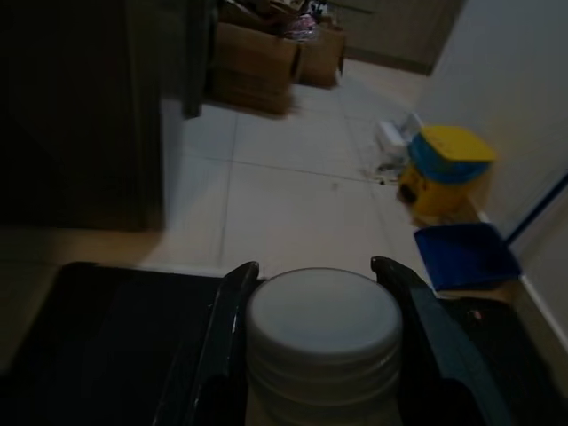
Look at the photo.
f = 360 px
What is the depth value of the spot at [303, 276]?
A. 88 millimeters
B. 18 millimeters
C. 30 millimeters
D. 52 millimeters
A.
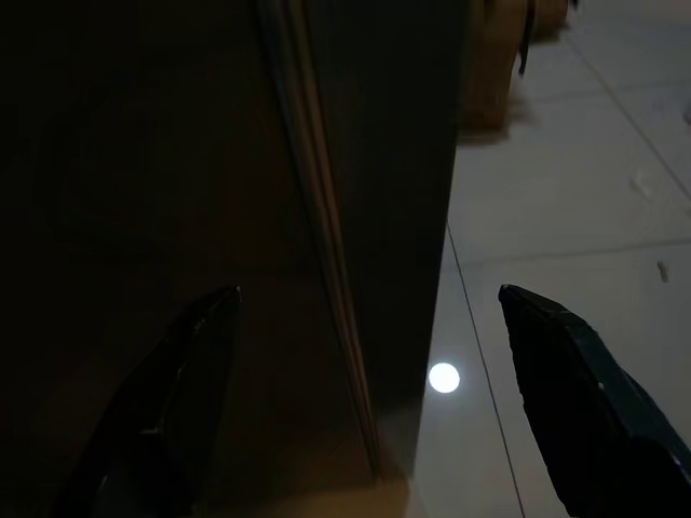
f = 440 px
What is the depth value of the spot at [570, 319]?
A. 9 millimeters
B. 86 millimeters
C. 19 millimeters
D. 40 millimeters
B.
